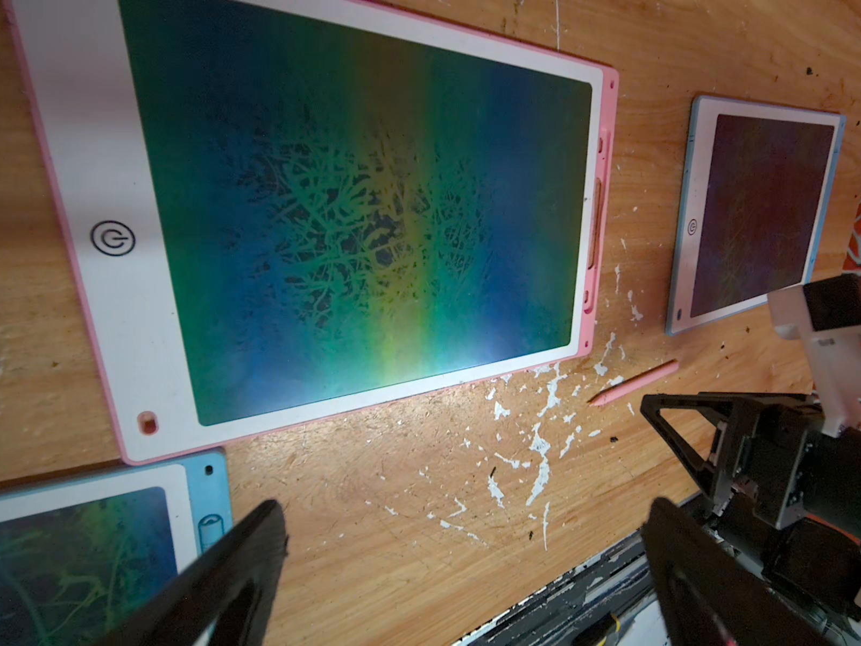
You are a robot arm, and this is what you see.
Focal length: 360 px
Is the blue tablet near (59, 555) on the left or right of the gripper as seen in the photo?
left
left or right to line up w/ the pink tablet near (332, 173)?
left
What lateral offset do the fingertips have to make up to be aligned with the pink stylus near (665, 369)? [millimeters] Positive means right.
+194
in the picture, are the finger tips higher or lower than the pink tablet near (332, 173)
lower
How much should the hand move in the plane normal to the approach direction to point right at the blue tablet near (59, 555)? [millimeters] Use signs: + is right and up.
-173, -68
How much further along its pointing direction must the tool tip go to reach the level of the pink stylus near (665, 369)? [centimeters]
22.5
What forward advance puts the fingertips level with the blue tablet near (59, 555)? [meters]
0.032
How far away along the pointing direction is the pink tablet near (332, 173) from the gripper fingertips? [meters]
0.121
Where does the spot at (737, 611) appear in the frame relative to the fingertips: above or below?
below
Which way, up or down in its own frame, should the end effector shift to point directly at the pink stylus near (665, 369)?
down
